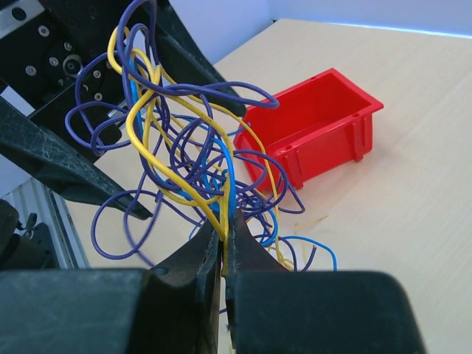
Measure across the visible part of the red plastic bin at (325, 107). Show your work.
Physical size ≈ 13.1 cm
Edges: (298, 83), (339, 164)
Apparent size = sqrt((339 - 298)^2 + (164 - 83)^2) = 91 px
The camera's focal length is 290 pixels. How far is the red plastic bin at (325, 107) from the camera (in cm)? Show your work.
Distance = focal length * physical size / apparent size = 290 * 13.1 / 91 = 41.7 cm
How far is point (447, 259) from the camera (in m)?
0.284
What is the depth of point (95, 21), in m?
0.173
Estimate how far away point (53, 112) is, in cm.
17.3
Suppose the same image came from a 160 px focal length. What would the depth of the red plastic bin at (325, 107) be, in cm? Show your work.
Distance = focal length * physical size / apparent size = 160 * 13.1 / 91 = 23.0 cm
